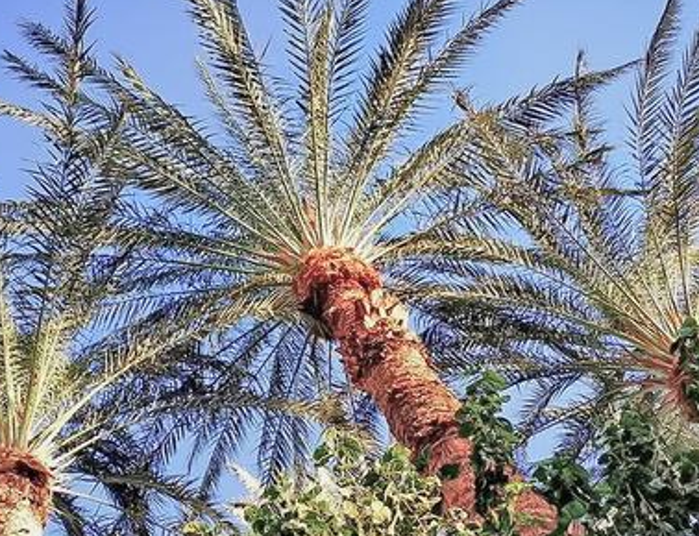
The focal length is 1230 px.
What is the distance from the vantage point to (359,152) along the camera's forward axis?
10986mm

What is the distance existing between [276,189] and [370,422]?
2.65 meters

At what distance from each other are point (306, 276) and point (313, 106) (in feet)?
6.34

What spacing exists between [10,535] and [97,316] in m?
2.67

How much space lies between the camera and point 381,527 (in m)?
4.63

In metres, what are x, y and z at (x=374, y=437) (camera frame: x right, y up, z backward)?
(0.24, -1.61, -11.73)

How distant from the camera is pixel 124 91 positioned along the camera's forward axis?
11212 millimetres

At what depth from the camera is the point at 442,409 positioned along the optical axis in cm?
789

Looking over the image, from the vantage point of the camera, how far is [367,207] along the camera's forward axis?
10939 millimetres

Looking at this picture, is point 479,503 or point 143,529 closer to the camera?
point 479,503

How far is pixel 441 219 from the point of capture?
36.6 feet

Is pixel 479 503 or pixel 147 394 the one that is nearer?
pixel 479 503

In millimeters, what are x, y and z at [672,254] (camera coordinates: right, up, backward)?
(2946, 118, -11566)

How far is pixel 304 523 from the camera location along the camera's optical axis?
476 cm

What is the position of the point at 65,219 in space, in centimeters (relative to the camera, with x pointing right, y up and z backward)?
(-230, 40, -994)

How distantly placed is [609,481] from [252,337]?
7.39 metres

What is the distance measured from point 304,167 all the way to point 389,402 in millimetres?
3363

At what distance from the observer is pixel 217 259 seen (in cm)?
1104

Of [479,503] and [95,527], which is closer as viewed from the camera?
[479,503]

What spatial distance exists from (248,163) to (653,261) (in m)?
3.73

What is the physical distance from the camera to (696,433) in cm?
1054
